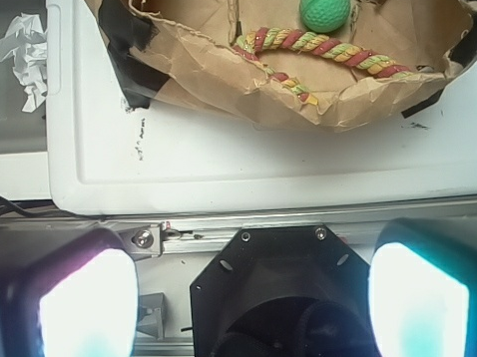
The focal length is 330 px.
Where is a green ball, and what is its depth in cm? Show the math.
Pixel: (324, 8)
Edges: (299, 6), (349, 6)
Size in the image = 349 - 299 = 50 px
Real size ~ 3.9 cm
Depth = focal length * real size / size in the image = 330 * 3.9 / 50 = 25.7 cm
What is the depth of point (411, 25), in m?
0.280
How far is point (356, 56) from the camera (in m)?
0.270
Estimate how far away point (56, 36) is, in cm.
29.0
